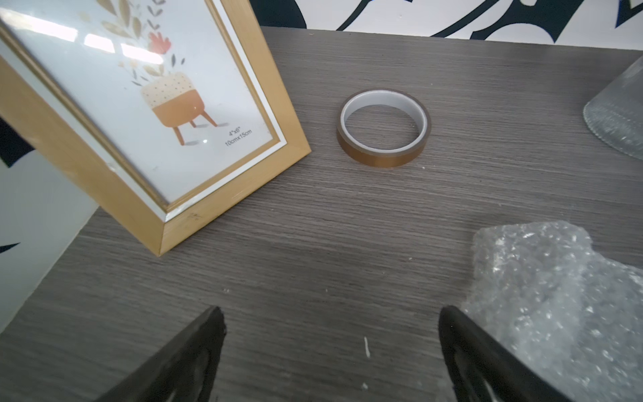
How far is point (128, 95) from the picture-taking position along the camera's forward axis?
0.136 m

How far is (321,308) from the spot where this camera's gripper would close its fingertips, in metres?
0.054

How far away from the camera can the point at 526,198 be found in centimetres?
18.4

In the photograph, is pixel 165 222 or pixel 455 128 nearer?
pixel 165 222

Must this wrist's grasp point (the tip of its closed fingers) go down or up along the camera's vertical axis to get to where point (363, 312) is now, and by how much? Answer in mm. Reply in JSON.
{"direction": "down", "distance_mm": 21}

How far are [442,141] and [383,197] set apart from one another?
87mm

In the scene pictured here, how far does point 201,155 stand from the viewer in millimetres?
166

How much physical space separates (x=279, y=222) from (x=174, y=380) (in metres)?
0.114

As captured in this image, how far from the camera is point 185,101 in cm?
15.2

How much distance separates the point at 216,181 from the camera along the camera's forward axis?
0.571 feet

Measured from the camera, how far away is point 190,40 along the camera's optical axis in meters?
0.144

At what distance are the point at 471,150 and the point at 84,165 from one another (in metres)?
0.286

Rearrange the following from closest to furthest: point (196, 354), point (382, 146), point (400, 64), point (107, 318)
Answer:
point (196, 354) < point (107, 318) < point (382, 146) < point (400, 64)

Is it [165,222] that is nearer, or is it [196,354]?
[196,354]

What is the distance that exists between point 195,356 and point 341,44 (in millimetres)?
358

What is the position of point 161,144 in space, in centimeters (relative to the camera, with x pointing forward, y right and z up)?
(15.2, -11.2, 3.1)

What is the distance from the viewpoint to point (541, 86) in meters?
0.263

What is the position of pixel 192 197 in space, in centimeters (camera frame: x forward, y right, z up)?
(16.8, -10.1, -0.3)

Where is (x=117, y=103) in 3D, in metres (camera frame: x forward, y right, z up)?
(0.134, -0.126, 0.050)

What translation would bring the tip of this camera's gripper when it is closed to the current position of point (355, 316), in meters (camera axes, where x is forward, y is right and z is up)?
(0.048, 0.018, -0.023)

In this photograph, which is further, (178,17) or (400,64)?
(400,64)

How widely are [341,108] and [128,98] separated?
16.2 cm

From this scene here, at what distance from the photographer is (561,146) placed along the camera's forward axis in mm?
212

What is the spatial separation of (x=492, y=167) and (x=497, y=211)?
0.043m

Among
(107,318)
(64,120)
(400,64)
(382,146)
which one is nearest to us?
(64,120)

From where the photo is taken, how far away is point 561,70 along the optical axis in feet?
0.921

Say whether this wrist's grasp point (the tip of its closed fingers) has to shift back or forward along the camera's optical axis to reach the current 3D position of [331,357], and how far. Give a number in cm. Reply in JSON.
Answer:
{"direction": "forward", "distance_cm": 3.7}
